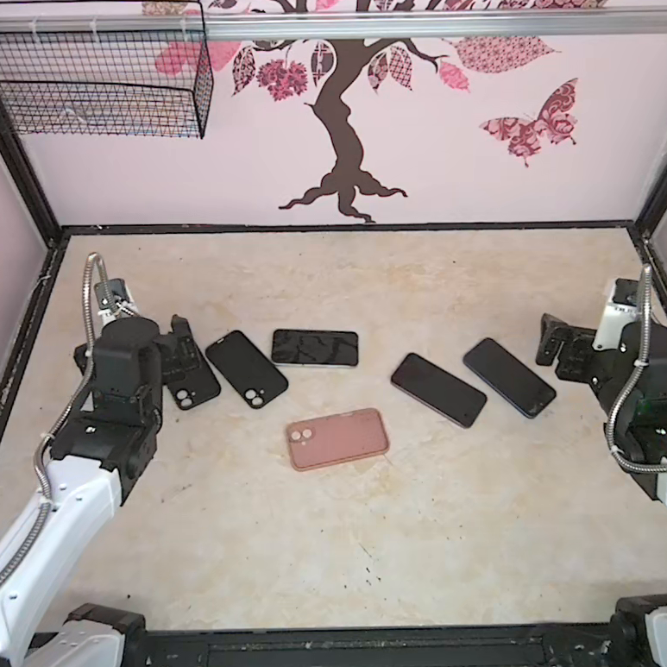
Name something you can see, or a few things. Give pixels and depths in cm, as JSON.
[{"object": "purple smartphone black screen", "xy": [452, 397], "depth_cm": 99.7}, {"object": "black phone case horizontal", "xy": [347, 348], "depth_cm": 106.0}, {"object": "black phone", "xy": [487, 359], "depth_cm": 103.6}]
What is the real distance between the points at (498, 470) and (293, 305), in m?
0.442
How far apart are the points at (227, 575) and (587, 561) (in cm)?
48.2
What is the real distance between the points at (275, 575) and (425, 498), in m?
0.233
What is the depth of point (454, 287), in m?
1.144
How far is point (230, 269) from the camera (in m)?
1.172
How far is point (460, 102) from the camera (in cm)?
108.3
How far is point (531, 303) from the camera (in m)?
1.117
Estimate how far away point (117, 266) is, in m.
1.180
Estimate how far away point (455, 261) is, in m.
1.187
